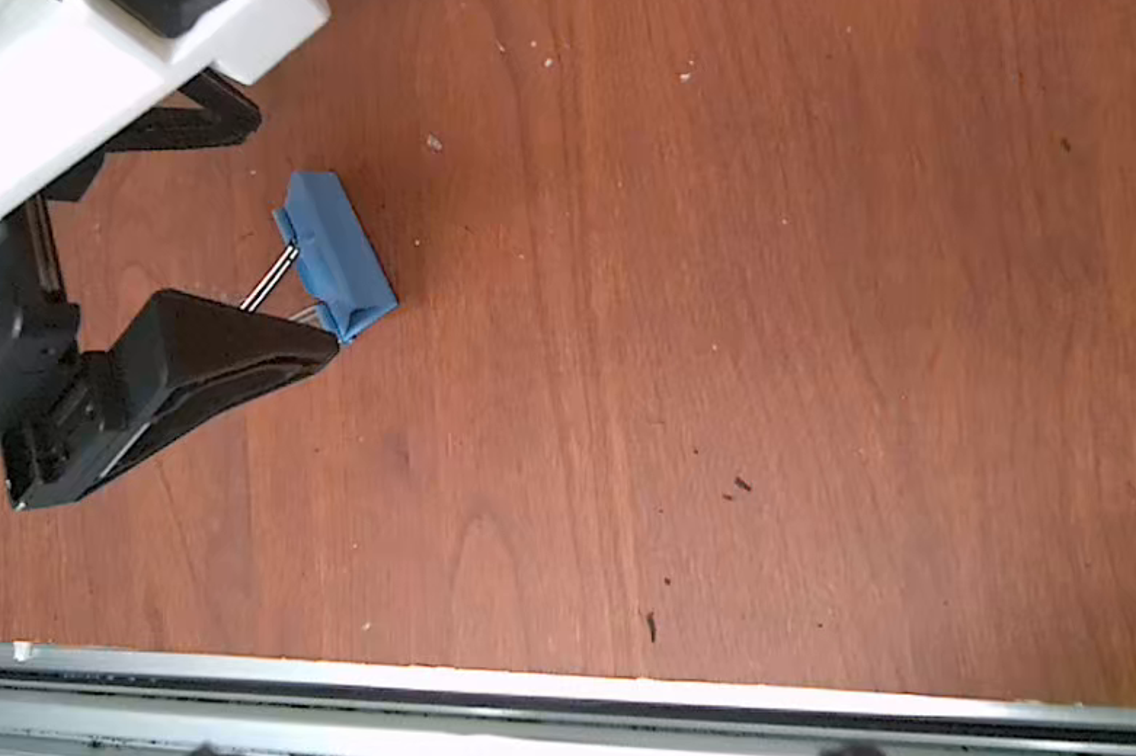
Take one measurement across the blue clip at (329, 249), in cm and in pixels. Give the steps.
Actual size ≈ 5.3 cm
Opposite edges: (294, 175), (366, 327)
Size in the image = √((366 - 294)² + (327 - 175)²) = 168 px
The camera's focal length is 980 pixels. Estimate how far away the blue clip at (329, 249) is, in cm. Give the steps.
Distance from the camera = focal length · actual size / size in the image = 980 · 5.3 / 168 = 30.9 cm
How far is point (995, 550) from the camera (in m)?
0.247
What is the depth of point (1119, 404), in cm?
23.8
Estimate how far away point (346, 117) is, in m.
0.339
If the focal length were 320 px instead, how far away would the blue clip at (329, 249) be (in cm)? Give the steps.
Distance from the camera = focal length · actual size / size in the image = 320 · 5.3 / 168 = 10.1 cm
